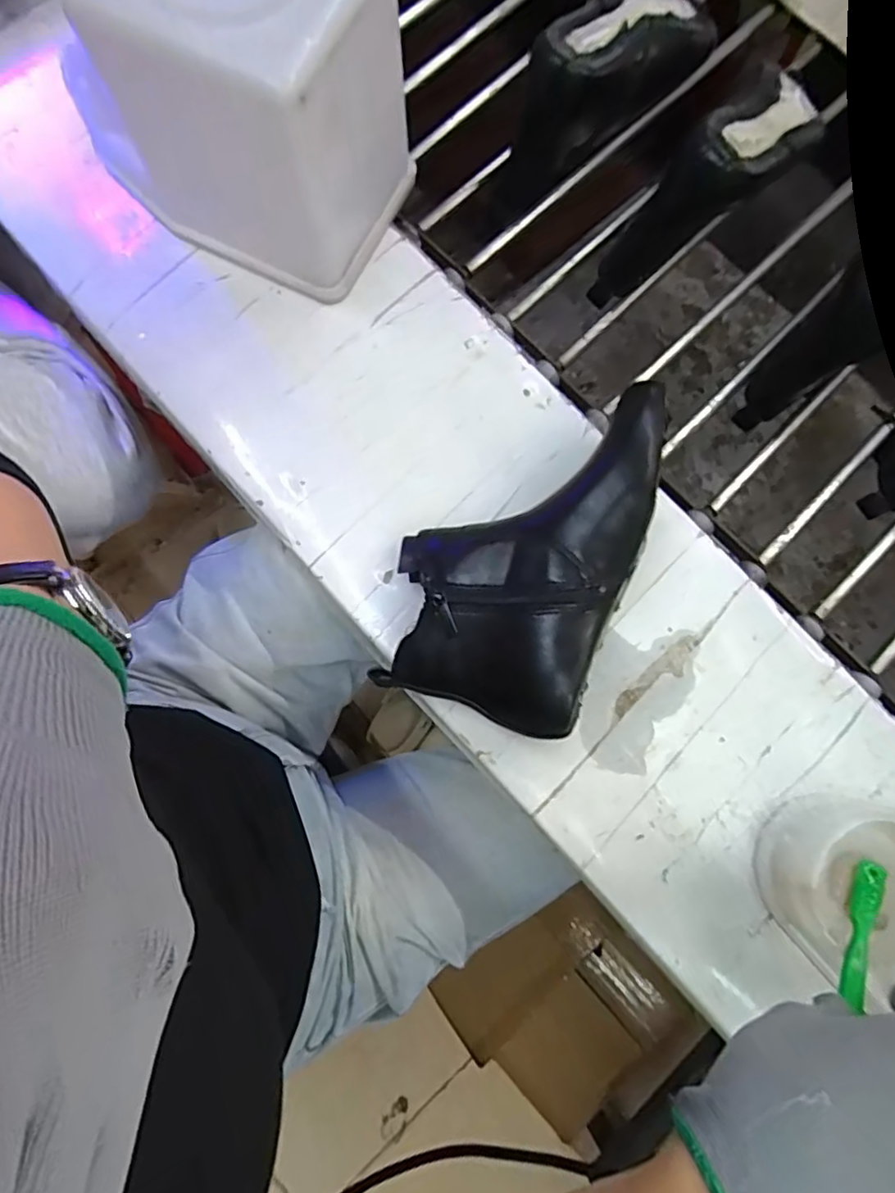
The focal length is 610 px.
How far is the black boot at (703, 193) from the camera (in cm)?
49.2
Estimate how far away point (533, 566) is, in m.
0.368
